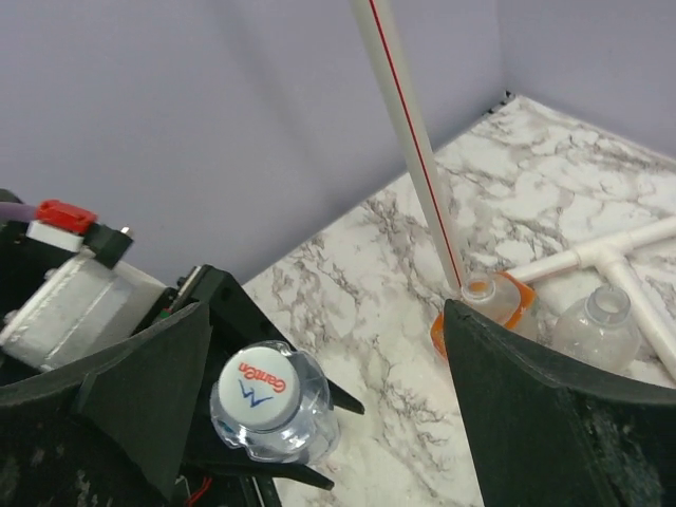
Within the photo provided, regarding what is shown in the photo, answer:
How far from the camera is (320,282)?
0.699 metres

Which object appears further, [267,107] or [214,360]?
[267,107]

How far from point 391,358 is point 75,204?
1.606ft

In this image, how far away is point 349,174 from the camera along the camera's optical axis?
2.516ft

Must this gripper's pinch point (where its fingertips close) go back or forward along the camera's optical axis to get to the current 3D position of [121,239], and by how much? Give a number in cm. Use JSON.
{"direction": "forward", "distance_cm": 2.1}

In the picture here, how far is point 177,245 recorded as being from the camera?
687 millimetres

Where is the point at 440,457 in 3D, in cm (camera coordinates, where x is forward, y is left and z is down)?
(48.1, -11.7, 23.6)

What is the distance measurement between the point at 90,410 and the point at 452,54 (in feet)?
2.577

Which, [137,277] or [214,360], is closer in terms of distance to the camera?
[137,277]

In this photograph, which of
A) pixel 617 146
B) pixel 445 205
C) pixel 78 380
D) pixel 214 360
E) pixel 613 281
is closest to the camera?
pixel 78 380

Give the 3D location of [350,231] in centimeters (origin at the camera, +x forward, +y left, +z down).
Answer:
(74.0, -1.6, -4.4)

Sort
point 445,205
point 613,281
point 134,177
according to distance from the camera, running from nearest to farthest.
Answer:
point 445,205, point 613,281, point 134,177

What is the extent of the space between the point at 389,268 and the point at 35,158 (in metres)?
0.507

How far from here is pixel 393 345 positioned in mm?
584

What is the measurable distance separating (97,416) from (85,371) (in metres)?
0.011

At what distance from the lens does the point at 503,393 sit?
0.300 ft

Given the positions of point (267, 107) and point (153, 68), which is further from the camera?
point (267, 107)

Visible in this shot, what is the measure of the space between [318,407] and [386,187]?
61.8 cm

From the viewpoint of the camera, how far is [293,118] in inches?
25.56

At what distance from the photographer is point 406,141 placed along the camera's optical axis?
344 mm

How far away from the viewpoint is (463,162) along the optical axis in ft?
2.419

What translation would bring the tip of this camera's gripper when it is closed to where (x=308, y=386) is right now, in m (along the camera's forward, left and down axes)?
(0.039, 0.009, 0.039)

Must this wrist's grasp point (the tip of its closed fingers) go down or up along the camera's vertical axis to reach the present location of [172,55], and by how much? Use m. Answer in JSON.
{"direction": "up", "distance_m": 0.275}

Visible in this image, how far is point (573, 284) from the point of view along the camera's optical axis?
539 mm

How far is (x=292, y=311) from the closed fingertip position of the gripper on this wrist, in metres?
0.548

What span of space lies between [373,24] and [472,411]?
24.6cm

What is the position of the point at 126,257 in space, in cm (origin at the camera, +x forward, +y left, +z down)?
(65.3, 34.2, 0.1)
